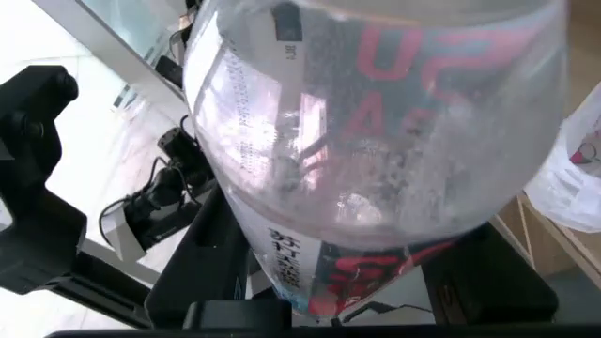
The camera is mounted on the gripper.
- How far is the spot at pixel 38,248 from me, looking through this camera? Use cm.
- About 27.6cm
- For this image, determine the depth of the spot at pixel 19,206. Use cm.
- About 25.6cm
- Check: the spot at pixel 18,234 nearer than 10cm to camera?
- No
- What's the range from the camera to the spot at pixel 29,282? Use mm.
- About 293mm
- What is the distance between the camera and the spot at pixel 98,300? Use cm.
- About 34.7cm
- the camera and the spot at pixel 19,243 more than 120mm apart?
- Yes
